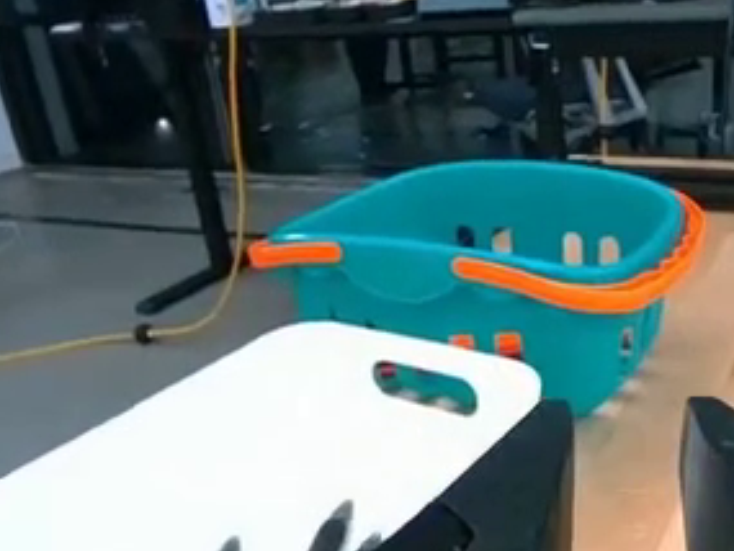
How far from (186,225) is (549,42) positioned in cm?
272.6

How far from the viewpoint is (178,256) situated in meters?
3.320

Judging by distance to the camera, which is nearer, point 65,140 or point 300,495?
point 300,495

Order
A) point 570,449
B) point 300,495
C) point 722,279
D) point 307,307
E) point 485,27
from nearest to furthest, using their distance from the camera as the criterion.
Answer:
1. point 570,449
2. point 300,495
3. point 307,307
4. point 722,279
5. point 485,27

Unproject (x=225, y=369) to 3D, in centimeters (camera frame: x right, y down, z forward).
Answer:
(-5.7, 4.0, 37.1)

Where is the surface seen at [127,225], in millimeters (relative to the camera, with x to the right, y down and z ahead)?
(-973, -209, 3809)

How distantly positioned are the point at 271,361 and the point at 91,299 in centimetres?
278.7

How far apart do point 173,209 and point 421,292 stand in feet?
11.829

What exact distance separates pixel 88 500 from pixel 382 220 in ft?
0.880

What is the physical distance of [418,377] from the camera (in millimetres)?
396

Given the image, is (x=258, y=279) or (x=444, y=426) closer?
(x=444, y=426)

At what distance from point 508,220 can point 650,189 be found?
10.5 centimetres

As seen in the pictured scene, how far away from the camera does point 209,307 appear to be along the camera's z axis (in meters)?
2.839

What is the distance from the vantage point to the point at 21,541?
31.1 cm

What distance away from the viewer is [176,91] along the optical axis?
2787mm

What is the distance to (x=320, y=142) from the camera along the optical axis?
397.9 cm

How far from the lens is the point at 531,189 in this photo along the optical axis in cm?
53.0

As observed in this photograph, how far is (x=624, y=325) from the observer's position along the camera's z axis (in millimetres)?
404

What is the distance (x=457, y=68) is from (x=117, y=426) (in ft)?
11.395

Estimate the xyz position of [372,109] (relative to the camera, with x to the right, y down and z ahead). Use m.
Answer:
(0.039, -0.748, 3.856)

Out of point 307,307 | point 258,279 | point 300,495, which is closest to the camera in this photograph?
point 300,495

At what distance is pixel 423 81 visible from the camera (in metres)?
3.723

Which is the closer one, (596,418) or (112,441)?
(112,441)
